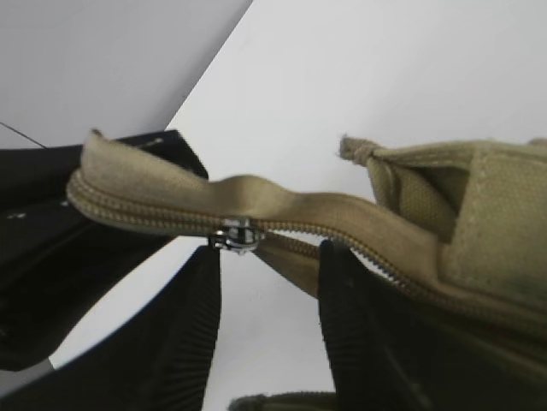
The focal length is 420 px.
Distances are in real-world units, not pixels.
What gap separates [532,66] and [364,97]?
0.141m

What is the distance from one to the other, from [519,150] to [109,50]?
62.7 cm

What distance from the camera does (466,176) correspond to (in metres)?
0.127

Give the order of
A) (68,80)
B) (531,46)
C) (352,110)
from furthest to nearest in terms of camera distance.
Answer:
(68,80)
(352,110)
(531,46)

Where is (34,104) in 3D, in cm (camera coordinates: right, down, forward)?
(-35.1, -12.4, 61.6)

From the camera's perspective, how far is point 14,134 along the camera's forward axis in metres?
0.626

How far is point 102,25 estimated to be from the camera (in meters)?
0.598

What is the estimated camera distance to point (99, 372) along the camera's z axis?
64 millimetres

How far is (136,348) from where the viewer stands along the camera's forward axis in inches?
2.81

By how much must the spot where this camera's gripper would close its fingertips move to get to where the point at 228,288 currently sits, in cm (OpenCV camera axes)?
(-4.3, 6.8, 27.7)

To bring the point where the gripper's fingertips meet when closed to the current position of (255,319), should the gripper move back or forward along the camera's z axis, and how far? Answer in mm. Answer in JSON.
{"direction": "forward", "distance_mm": 245}

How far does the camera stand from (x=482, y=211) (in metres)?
0.116

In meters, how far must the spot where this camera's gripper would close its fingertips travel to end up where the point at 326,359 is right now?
0.224

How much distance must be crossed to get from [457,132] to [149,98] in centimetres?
51.5

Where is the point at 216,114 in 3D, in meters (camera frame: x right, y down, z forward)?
(-0.077, -0.099, 0.547)

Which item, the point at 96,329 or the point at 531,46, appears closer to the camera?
the point at 531,46

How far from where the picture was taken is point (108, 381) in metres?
0.061

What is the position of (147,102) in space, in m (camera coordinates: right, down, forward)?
(-0.213, -0.146, 0.701)

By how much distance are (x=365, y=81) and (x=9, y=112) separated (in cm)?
50.5

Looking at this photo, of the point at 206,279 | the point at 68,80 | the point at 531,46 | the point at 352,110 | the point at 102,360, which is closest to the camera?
the point at 102,360

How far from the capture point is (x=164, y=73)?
687 mm

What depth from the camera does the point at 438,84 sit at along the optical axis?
1.219ft

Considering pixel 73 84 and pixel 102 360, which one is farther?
pixel 73 84

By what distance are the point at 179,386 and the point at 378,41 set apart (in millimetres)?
429

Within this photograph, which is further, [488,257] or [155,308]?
[488,257]

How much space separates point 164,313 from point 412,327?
4.7 centimetres

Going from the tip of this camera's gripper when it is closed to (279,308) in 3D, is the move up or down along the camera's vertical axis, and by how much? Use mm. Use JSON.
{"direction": "down", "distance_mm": 76}
